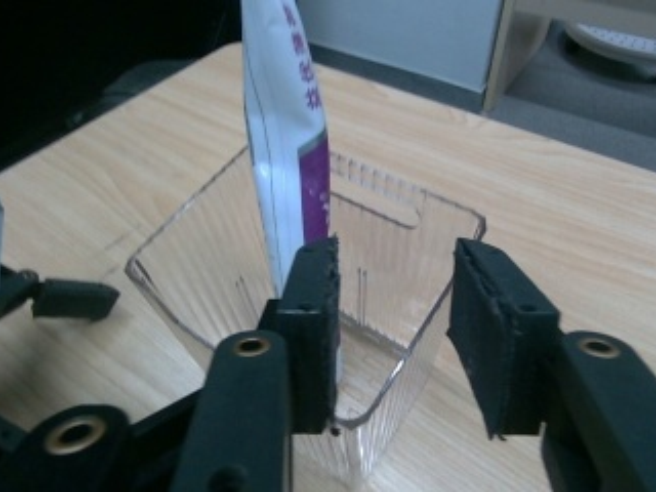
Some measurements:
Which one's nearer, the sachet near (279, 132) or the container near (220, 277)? sachet
